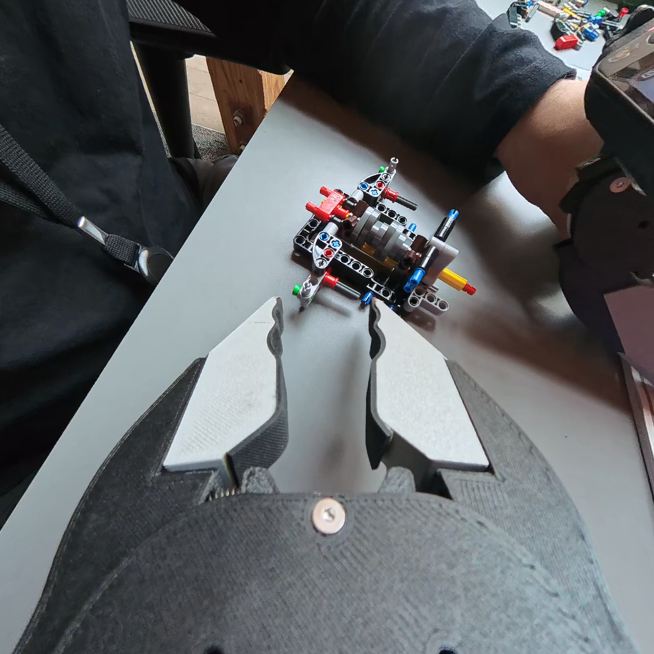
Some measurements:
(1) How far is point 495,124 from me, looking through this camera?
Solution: Approx. 17.2 cm
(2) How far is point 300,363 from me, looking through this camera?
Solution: Approx. 16.0 cm
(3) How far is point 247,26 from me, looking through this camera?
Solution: Approx. 23.0 cm
